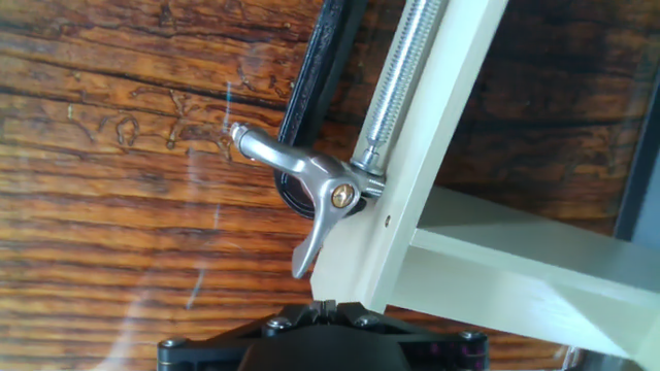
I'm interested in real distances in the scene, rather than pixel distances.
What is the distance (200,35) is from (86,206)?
0.186m

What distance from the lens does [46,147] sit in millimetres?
405

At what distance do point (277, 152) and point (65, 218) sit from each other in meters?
0.257

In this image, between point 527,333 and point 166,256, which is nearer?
point 166,256

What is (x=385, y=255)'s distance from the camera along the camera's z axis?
0.935 feet

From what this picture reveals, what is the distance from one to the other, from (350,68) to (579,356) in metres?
0.439

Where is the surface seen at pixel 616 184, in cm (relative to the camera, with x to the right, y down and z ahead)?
(29.4, 0.4, 48.7)

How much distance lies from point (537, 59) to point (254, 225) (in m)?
0.310

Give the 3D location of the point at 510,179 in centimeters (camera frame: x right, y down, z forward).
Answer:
(17.9, -0.1, 47.0)

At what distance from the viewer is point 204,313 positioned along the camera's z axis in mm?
471

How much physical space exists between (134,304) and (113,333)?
3.8 cm

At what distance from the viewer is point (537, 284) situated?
50.0 cm

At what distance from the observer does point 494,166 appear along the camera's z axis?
46.3 cm

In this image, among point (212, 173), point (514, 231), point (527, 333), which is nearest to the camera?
point (514, 231)

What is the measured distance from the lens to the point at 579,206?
1.603ft

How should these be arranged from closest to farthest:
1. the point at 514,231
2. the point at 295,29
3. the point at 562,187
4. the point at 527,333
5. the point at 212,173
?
the point at 514,231, the point at 295,29, the point at 212,173, the point at 562,187, the point at 527,333

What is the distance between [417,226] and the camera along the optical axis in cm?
28.5

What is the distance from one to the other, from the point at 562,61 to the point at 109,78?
0.408m

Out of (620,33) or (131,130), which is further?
(620,33)

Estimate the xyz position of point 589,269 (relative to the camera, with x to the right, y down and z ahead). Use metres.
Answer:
(0.177, 0.061, 0.323)

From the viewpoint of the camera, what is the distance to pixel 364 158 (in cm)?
31.5

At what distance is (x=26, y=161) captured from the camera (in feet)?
1.333

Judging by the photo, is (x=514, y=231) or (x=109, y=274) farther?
(x=109, y=274)
